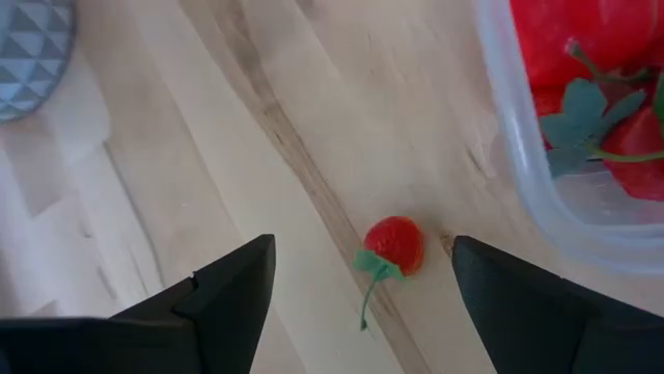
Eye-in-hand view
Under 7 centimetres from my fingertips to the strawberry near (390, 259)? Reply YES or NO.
YES.
